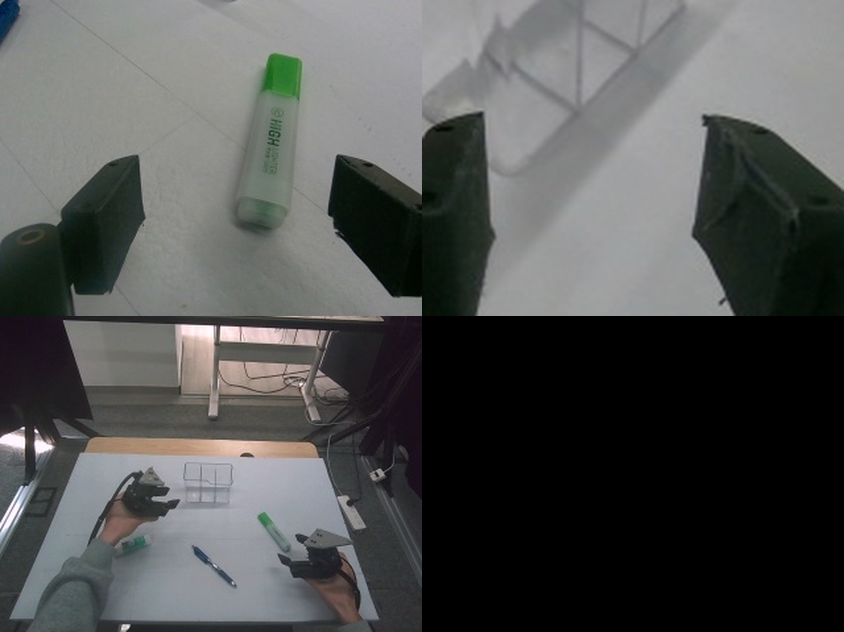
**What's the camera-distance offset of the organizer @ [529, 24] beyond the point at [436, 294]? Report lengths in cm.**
Approximately 8.4cm.

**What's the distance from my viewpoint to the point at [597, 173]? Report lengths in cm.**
It's about 22.1cm away.

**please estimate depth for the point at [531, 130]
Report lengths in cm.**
Depth: 21.2cm.

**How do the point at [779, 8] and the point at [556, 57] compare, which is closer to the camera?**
The point at [556, 57].

